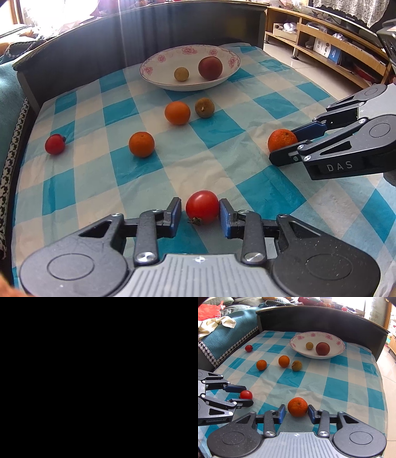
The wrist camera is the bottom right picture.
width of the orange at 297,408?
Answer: 30 mm
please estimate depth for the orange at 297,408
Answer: 125 mm
